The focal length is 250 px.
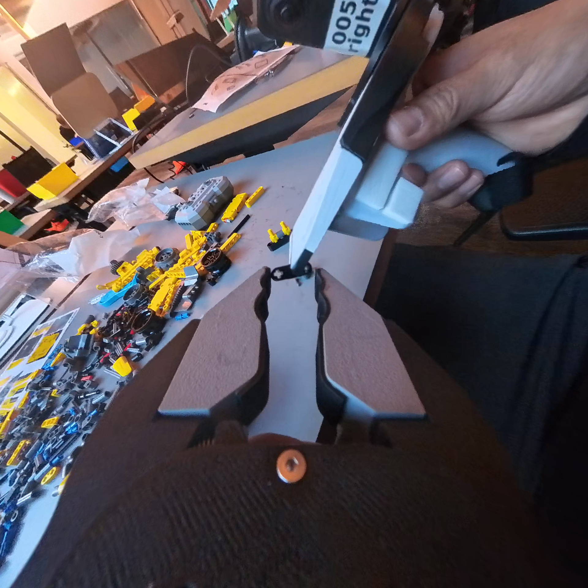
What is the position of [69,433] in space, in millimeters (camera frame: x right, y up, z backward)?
(-223, -139, -245)

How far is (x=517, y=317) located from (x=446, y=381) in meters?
0.21

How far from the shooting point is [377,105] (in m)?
0.11

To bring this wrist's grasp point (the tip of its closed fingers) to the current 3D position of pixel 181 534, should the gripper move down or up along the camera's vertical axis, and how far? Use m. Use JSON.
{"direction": "down", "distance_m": 0.055}

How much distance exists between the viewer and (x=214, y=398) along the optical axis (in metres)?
0.07

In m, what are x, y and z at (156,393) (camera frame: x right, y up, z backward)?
(-0.038, -0.027, -0.068)

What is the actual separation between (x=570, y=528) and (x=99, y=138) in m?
2.33

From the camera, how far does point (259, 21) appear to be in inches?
6.03

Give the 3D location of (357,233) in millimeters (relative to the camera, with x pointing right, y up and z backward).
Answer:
(42, 40, -165)

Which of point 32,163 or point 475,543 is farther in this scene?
point 32,163

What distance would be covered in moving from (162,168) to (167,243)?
3.80 m

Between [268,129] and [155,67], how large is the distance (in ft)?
1.85

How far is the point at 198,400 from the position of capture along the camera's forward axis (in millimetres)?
66

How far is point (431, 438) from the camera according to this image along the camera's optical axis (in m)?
0.06

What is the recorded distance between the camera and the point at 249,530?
4.2cm

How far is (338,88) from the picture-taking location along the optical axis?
34.9 centimetres

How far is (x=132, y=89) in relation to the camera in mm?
4387

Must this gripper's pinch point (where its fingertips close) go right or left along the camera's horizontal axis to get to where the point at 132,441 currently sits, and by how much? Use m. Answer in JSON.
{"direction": "left", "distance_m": 0.037}

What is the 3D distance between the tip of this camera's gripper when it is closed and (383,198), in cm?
6.3

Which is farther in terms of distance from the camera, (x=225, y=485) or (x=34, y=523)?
(x=34, y=523)

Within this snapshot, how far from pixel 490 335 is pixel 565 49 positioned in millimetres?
186

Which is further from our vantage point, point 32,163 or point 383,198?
point 32,163

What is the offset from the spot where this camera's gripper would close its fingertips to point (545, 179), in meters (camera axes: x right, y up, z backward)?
(0.232, 0.091, -0.075)

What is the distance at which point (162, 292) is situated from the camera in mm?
322

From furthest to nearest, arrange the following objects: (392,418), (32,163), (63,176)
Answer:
1. (32,163)
2. (63,176)
3. (392,418)

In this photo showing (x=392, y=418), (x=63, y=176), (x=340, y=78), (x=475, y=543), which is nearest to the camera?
(x=475, y=543)

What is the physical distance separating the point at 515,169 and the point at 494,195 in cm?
1.7
